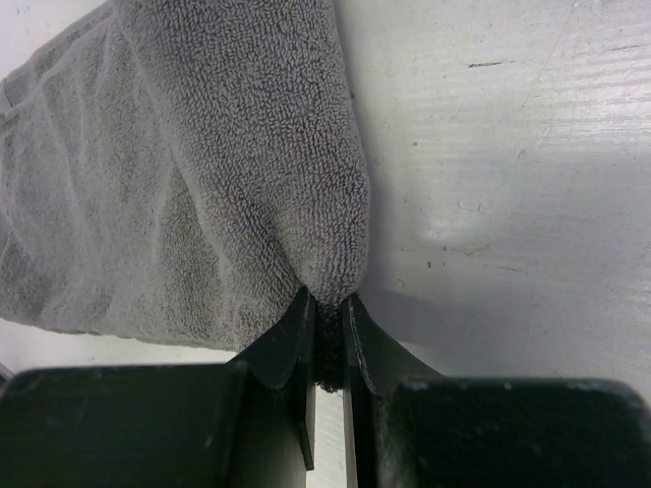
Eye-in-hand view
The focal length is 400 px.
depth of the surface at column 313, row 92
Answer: 135 millimetres
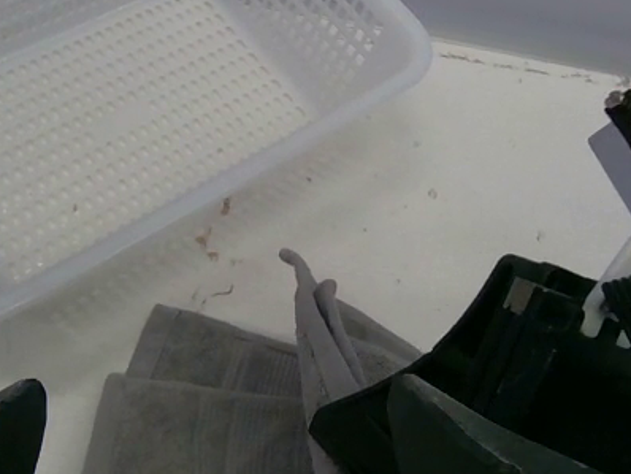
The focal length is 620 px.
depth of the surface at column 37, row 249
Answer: 398 millimetres
